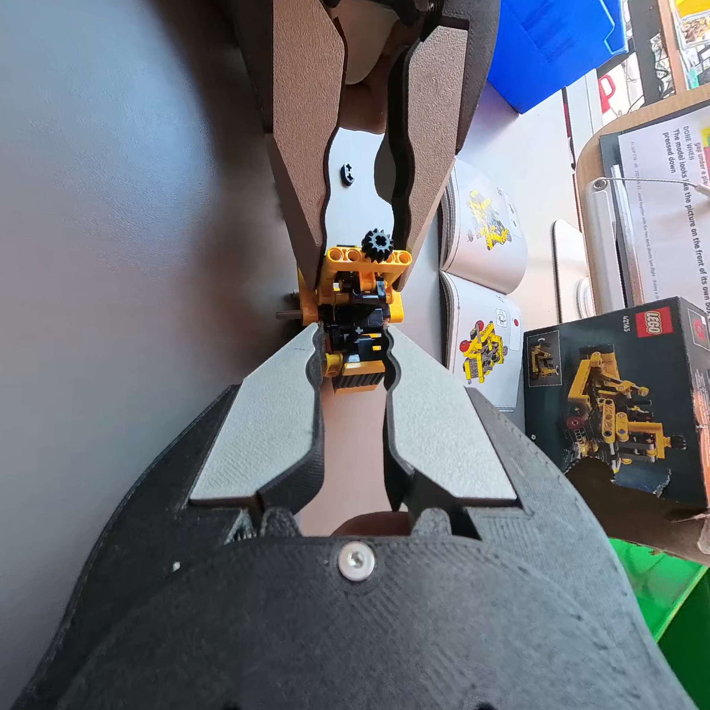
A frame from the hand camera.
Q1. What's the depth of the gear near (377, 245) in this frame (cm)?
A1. 11.9cm

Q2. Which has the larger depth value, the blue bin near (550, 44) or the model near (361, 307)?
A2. the blue bin

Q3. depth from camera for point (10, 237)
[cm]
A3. 12.0cm

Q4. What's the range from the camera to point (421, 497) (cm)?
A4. 6.8cm

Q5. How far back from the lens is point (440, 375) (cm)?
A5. 10.1cm

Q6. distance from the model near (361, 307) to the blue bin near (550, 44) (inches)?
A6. 15.3in

